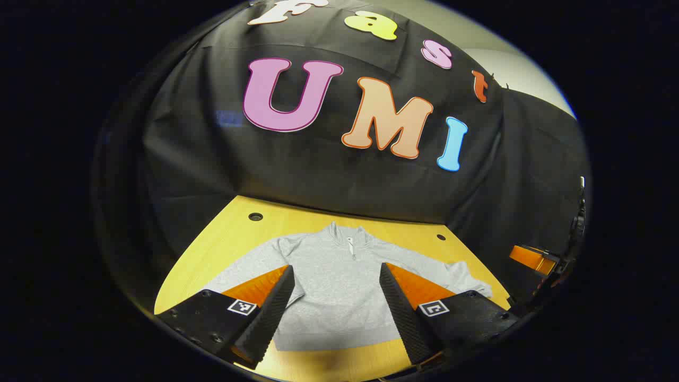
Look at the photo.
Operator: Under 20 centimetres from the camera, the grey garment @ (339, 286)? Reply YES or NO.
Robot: NO
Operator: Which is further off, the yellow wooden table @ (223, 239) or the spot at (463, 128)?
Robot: spot at (463, 128)
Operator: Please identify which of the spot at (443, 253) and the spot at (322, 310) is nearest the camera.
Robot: spot at (322, 310)
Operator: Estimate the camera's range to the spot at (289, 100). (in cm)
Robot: 45.2
